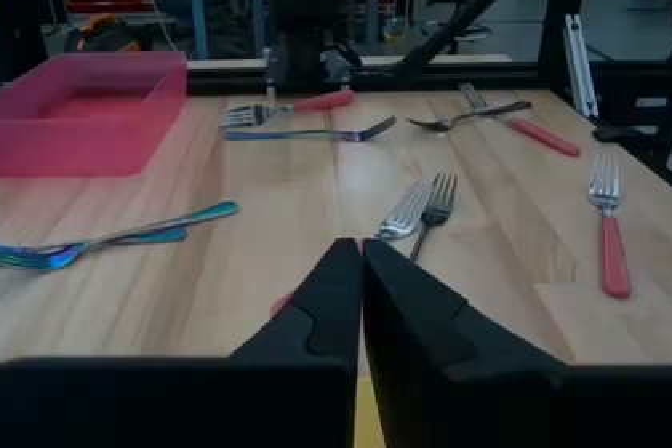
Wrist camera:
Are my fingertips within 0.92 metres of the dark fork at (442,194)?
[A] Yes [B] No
[A]

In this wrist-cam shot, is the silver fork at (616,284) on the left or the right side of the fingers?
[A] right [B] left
[A]

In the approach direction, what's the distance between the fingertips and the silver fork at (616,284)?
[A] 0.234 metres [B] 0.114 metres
[A]

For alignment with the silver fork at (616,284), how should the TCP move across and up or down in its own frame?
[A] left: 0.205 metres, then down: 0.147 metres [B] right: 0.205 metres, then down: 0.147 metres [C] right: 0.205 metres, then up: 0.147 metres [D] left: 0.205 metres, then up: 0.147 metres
[B]

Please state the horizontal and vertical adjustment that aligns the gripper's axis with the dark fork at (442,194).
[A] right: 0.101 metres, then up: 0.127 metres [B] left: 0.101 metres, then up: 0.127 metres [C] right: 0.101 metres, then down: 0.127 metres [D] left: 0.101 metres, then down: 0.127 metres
[C]

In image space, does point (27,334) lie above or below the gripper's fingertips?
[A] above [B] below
[B]

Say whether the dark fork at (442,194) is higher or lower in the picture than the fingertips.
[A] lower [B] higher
[B]

